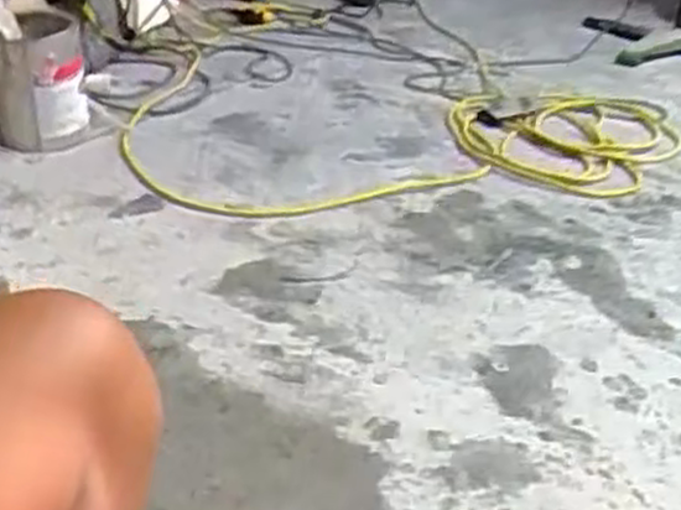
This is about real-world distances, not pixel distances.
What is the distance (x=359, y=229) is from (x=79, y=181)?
47.7 cm

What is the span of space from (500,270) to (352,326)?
26.7cm

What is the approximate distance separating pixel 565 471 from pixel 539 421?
0.267ft

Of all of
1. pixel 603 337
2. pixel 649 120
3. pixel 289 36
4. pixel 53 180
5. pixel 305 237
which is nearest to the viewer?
pixel 603 337

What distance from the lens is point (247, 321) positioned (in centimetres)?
123.4

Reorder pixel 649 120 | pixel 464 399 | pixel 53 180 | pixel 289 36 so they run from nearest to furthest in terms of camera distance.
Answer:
pixel 464 399 → pixel 53 180 → pixel 649 120 → pixel 289 36

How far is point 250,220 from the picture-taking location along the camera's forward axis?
1.475 meters

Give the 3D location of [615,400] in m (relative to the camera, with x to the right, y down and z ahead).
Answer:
(0.319, 0.169, 1.113)

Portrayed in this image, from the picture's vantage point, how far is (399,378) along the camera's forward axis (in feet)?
3.747

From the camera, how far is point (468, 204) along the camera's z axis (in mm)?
1570

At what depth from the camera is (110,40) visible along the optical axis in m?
2.106

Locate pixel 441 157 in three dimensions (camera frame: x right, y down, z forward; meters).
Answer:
(0.186, -0.179, 1.779)

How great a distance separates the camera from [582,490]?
97.6 cm

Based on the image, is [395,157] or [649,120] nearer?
[395,157]

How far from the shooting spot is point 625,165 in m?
1.753

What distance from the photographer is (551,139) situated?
72.59 inches

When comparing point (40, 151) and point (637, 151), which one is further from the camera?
point (637, 151)

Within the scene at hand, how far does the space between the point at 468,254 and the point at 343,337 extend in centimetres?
28.6

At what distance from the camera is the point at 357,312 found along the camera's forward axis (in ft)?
4.139

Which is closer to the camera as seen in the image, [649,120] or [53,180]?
[53,180]

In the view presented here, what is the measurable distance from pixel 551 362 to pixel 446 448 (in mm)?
219

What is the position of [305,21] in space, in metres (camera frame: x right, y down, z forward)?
(-0.090, -0.592, 2.453)

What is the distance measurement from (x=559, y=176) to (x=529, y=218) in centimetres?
22.0
